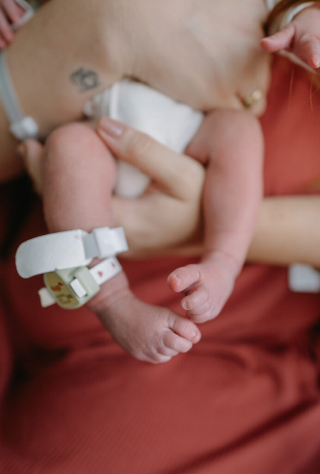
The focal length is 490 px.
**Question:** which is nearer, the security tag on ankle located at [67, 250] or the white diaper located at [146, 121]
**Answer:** Pretty sure it's the security tag on ankle.

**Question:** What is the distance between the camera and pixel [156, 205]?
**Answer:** I'd estimate 40.5 cm.

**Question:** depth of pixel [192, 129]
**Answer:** Estimated at 41.8 cm.

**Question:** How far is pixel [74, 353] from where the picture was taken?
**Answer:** Around 47.1 cm.

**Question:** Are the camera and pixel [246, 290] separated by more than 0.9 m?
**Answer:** No.

